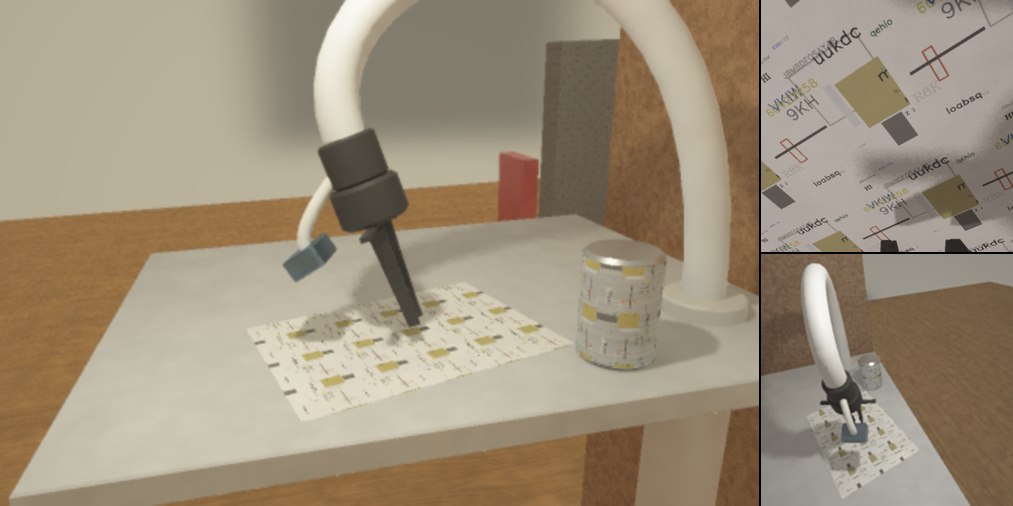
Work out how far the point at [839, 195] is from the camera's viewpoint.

about 11.9 cm

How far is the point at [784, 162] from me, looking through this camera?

about 10.8 cm

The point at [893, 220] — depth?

about 12.9 cm

